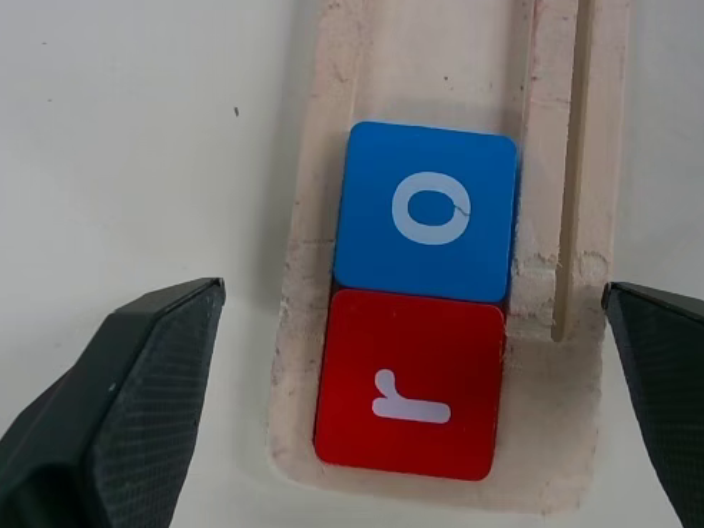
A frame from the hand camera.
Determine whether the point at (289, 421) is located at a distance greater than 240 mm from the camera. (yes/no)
no
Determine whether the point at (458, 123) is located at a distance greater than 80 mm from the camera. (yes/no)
yes
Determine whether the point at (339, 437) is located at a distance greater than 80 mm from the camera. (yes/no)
yes
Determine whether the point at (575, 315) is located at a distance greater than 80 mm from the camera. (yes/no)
yes
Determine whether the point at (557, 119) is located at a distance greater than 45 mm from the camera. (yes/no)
yes
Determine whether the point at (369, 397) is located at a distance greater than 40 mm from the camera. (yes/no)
yes
